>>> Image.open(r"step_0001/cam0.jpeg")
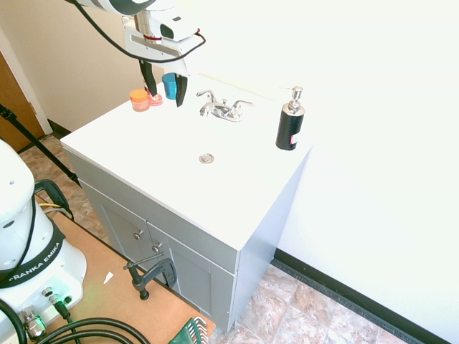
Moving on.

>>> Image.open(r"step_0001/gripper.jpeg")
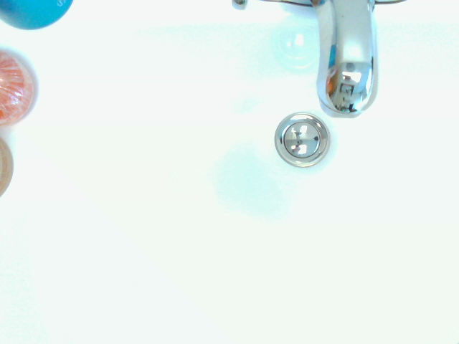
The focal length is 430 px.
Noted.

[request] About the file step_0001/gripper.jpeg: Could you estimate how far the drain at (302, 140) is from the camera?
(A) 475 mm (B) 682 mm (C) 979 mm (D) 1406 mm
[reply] A
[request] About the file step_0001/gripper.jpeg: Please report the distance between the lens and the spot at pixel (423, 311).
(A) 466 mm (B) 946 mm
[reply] A
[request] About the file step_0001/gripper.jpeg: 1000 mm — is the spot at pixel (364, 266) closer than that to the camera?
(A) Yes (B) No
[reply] A
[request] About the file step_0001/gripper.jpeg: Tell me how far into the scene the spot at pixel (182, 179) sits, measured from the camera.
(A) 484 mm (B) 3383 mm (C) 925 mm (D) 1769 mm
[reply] A
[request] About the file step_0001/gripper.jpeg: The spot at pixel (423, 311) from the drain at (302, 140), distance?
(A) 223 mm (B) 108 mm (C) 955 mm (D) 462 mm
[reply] A
